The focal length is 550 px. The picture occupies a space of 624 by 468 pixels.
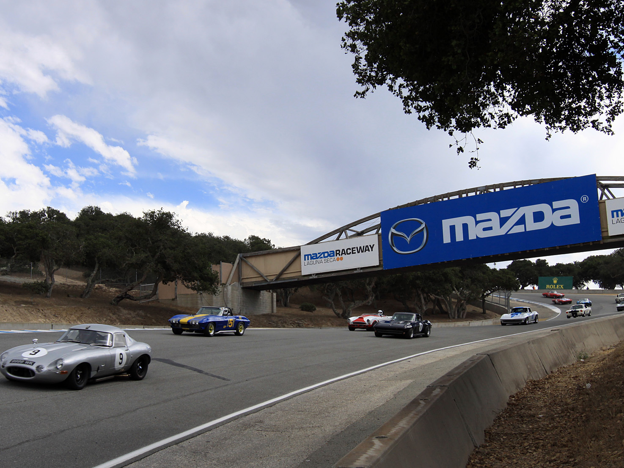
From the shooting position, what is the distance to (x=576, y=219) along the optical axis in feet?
122

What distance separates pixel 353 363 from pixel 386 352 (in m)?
3.62

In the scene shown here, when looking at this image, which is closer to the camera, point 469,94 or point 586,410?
point 586,410

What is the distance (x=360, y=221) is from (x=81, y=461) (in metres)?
42.3

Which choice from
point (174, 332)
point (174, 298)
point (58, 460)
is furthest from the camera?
point (174, 298)

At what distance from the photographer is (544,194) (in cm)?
3806

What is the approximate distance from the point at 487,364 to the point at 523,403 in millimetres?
963

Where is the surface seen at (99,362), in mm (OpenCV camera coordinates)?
(-4064, 2454, 10263)

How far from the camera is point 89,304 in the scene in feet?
135

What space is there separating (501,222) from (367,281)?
25.8m

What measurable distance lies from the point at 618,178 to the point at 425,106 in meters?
33.3

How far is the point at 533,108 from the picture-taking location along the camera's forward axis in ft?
30.2

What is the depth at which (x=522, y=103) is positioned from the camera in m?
9.21

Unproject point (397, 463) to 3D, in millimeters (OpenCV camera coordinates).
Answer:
(603, 1638, 3984)

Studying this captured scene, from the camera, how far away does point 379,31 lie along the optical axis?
942 cm

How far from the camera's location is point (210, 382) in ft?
37.9

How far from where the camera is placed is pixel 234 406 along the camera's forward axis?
9.23 m

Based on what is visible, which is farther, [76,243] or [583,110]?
[76,243]

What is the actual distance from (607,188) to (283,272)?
87.8 feet

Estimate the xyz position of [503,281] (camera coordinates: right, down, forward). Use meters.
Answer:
(24.20, 5.99, 71.73)

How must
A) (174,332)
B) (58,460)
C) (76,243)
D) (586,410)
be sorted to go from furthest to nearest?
1. (76,243)
2. (174,332)
3. (586,410)
4. (58,460)

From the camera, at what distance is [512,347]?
34.3 feet

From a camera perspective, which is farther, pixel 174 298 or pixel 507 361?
pixel 174 298
